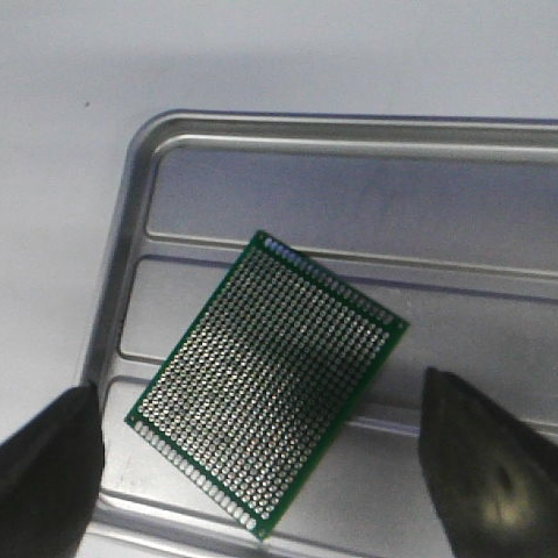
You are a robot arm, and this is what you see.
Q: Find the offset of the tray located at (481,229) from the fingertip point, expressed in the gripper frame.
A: Right: 74 millimeters, up: 17 millimeters, forward: 81 millimeters
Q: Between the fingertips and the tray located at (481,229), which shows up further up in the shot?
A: The tray located at (481,229)
